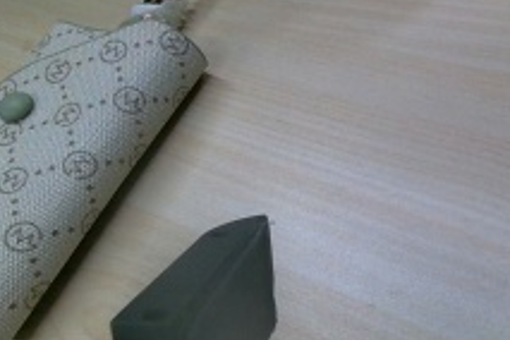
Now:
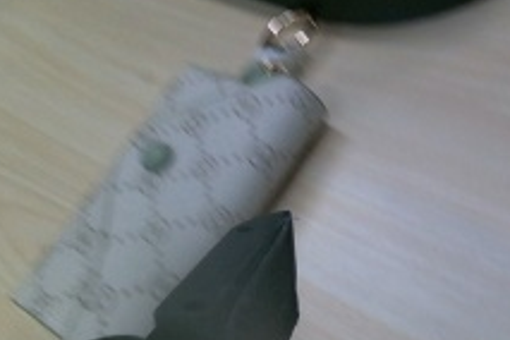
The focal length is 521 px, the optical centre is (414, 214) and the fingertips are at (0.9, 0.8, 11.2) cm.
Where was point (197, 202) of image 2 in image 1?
[58, 148]
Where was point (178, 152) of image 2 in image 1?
[38, 100]
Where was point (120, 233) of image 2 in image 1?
out of view
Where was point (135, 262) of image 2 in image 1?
out of view
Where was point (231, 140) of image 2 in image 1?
[98, 86]
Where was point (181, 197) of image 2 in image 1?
[40, 144]
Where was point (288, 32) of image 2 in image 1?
out of view
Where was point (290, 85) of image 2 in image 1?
[168, 33]
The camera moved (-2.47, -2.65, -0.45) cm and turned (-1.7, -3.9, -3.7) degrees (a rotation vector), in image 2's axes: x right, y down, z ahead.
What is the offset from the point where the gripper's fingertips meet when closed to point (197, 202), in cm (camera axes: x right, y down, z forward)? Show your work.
Match in image 1: (58, 148)
Lens distortion: small
Corrected for the turn = (58, 148) rotated by (1.7, 3.9, 3.7) degrees = (111, 114)
Disparity in y = 114 - 202 = -88 px
Pixels from centre = 114 - 214 = -100 px
Depth = (focal length × move down - pixels from centre × move ahead) / disparity = (521 × (-2.65) - (-100) × (-0.45)) / (-88) = (-1380.65 - 45) / (-88) = -1425.65 / (-88) = 16.2 cm
Right of the camera = (x - centre x) × depth / focal length = (197 - 414) × 16.2 / 521 = -6.7 cm
Down from the camera = (y - centre y) × depth / focal length = (202 - 214) × 16.2 / 521 = -0.4 cm
Offset = (right, down, depth) - fingertips = (-6.7, -0.4, 16.2) - (0.9, 0.8, 11.2) = (-7.6, -1.2, 5.0) cm
Between the fingers? no
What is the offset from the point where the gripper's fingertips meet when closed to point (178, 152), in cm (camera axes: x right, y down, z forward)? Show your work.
Match in image 1: (38, 100)
Lens distortion: small
Corrected for the turn = (38, 100) rotated by (1.7, 3.9, 3.7) degrees = (95, 67)
Disparity in y = 67 - 152 = -85 px
Pixels from centre = 67 - 214 = -147 px
Depth = (focal length × move down - pixels from centre × move ahead) / disparity = (521 × (-2.65) - (-147) × (-0.45)) / (-85) = (-1380.65 - 66.15) / (-85) = -1446.8 / (-85) = 17.0 cm
Right of the camera = (x - centre x) × depth / focal length = (178 - 414) × 17.0 / 521 = -7.7 cm
Down from the camera = (y - centre y) × depth / focal length = (152 - 214) × 17.0 / 521 = -2.0 cm
Offset = (right, down, depth) - fingertips = (-7.7, -2.0, 17.0) - (0.9, 0.8, 11.2) = (-8.6, -2.8, 5.8) cm
Between the fingers? no
